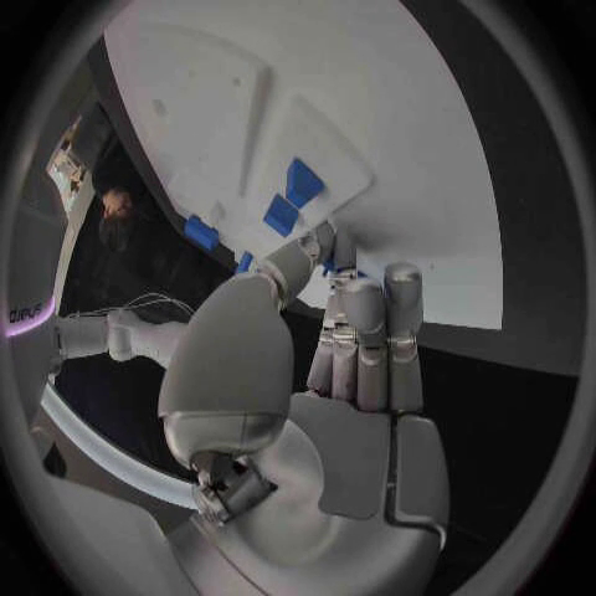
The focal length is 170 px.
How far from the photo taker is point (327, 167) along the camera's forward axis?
75 millimetres

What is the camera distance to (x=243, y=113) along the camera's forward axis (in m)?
0.063

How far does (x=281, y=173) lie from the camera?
0.306ft

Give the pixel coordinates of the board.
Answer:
[374,101]

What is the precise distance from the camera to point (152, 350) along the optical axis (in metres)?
0.335

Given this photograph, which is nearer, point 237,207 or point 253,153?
point 253,153

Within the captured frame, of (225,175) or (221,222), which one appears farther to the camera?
(221,222)

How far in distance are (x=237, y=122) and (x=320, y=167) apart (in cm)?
5.0

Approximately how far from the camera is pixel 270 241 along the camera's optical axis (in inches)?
7.80

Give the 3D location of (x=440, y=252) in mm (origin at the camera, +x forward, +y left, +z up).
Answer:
(84, -90, 23)

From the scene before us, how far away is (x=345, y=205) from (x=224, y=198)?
0.423 ft

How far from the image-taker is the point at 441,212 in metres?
0.065

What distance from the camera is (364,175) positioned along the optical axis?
0.230 ft

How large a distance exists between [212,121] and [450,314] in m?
0.225

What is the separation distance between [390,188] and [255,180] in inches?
3.85

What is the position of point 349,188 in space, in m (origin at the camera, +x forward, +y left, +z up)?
(0.080, -0.026, 0.047)

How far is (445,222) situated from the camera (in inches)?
2.65

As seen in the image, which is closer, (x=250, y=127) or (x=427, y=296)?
(x=250, y=127)
